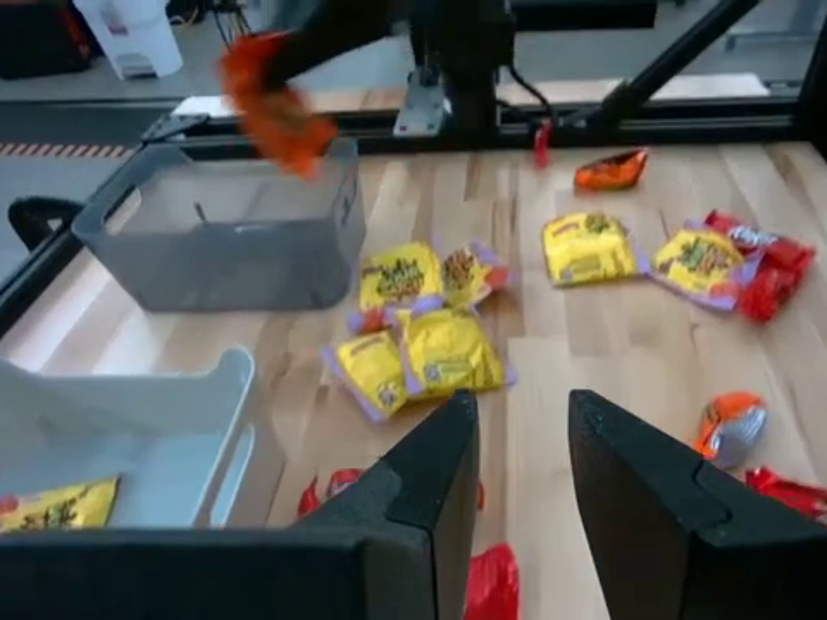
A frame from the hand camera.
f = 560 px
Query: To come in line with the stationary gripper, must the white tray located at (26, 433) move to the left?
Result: No
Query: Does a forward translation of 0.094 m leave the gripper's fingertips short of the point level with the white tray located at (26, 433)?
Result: Yes
